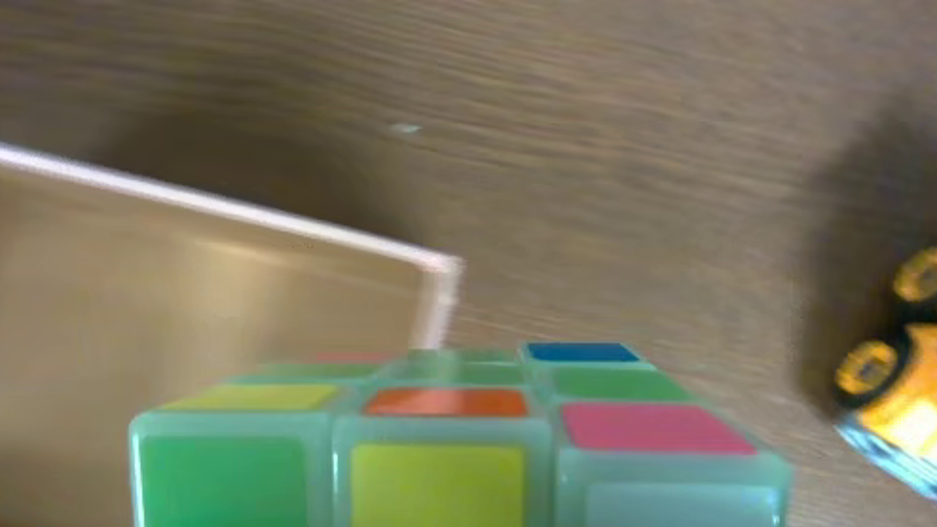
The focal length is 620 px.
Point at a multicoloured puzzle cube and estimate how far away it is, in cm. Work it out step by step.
Position in the image: (431, 514)
Opposite edges: (135, 512), (784, 512)
Apparent size = 784 - 135 = 649 px
Physical size ≈ 6.1 cm
Distance from the camera = focal length × physical size / apparent size = 620 × 6.1 / 649 = 5.8 cm
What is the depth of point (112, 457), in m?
0.25
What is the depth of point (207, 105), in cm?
25.8
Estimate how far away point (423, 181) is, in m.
0.26
